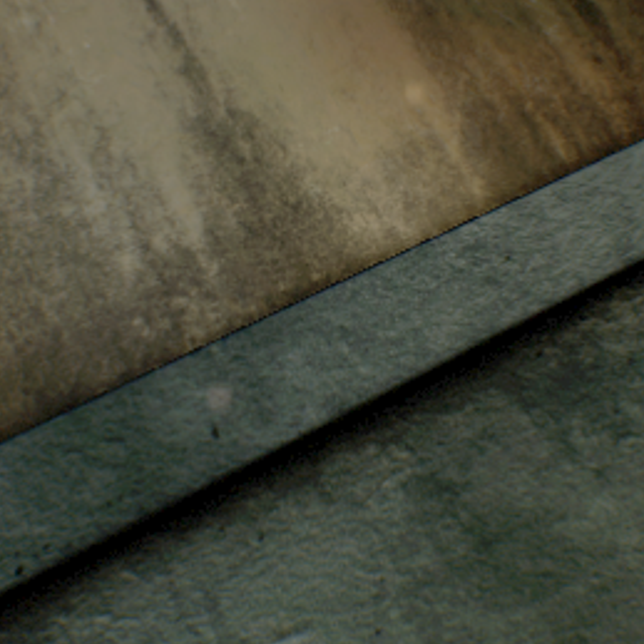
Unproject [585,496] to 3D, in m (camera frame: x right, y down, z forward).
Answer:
(0.41, 0.26, 1.26)

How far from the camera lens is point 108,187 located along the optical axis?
1366 millimetres

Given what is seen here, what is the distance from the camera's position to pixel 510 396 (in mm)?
1294

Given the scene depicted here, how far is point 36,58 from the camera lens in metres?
1.42

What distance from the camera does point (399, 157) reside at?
1.43 meters

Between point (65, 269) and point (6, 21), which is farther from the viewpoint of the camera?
point (6, 21)

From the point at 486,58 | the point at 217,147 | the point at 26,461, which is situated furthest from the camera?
the point at 486,58

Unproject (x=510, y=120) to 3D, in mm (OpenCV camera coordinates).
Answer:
(359, -388, 1469)

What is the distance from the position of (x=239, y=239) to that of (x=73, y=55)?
48 centimetres

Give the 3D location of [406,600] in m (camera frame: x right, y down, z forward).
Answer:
(0.12, 0.39, 1.20)

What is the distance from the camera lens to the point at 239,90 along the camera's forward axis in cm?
144

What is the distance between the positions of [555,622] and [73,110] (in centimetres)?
114

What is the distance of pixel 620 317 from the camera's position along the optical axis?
1.35m

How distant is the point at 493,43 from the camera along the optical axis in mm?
1512

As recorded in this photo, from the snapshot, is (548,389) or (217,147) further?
(217,147)

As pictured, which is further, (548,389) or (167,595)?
(548,389)

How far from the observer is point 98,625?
45.7 inches

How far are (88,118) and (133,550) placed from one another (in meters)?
0.73

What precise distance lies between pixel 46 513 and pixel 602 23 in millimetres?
1347

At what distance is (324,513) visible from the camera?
1.23 m

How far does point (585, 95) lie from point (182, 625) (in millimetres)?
1158

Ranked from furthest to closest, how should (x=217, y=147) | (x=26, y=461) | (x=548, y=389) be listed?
(x=217, y=147)
(x=548, y=389)
(x=26, y=461)

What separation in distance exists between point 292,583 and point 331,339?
0.35m
